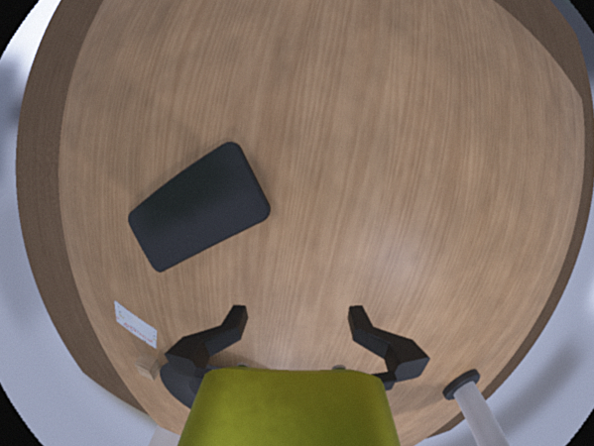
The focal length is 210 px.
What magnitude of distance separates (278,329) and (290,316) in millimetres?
25

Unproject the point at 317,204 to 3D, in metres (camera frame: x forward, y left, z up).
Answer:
(0.183, -0.018, 0.016)

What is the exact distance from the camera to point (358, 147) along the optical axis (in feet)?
0.554

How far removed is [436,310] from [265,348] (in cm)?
21.9

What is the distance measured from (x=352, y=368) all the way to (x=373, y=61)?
0.358 m

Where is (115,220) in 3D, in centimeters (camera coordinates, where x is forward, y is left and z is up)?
(19.6, 22.2, 0.2)

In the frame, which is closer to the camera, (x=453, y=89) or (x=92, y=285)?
(x=453, y=89)

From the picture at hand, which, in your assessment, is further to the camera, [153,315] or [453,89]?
[153,315]

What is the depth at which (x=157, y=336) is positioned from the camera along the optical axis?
9.59 inches

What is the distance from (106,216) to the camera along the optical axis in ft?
0.642

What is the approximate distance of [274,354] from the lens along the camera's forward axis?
235mm

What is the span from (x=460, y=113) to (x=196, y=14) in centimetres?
29.6

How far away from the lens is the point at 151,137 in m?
0.171

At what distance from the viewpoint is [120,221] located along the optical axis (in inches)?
7.73

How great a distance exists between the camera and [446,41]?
0.422ft

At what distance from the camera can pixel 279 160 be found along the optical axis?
0.175 m
